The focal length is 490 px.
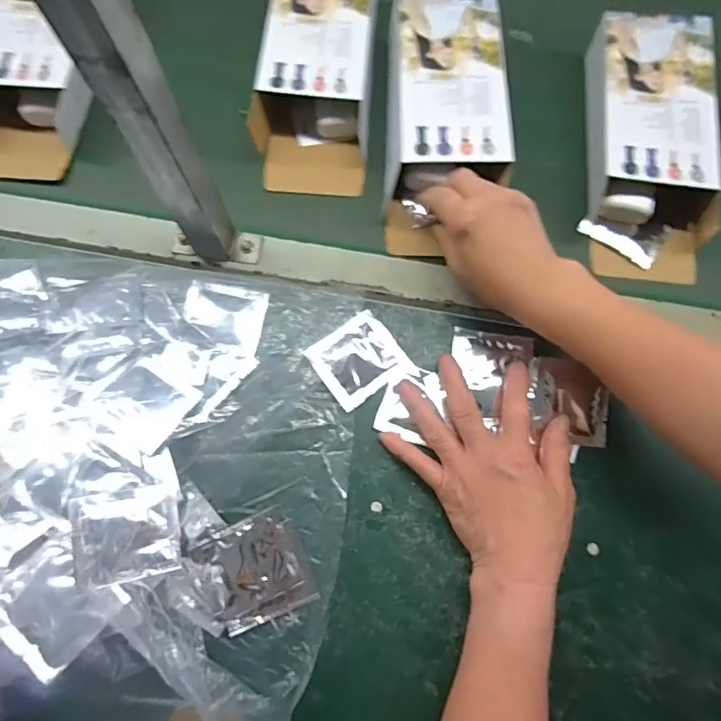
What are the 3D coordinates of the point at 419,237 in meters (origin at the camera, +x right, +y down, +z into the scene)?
(0.056, -0.115, 0.462)

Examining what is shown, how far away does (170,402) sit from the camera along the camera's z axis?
397 millimetres

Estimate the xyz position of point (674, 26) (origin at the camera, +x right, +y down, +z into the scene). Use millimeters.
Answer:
(298, -317, 465)

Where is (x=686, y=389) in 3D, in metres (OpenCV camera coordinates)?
(0.213, 0.019, 0.321)

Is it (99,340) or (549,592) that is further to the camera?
(99,340)

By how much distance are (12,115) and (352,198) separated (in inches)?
14.15

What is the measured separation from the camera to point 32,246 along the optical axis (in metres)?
0.458

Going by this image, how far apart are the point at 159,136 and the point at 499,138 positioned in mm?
285

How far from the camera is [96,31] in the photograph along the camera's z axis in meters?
0.239

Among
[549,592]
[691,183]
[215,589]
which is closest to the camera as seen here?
[549,592]

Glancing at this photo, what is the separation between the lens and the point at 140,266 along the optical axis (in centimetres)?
44.2

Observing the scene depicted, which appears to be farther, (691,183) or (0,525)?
(691,183)

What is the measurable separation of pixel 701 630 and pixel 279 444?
1.165 feet

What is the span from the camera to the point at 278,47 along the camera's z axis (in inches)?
18.18

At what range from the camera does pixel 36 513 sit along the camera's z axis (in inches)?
13.21

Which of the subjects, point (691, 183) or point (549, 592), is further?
point (691, 183)

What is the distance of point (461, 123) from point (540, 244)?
5.67 inches

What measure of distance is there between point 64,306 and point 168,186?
0.144 metres

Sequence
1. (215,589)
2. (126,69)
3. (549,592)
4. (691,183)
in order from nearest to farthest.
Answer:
1. (126,69)
2. (549,592)
3. (215,589)
4. (691,183)

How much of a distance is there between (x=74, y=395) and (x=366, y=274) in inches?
10.20

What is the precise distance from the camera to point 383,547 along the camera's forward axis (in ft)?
1.272

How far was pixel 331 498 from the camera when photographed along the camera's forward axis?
1.302 feet

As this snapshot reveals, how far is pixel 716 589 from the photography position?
387 mm
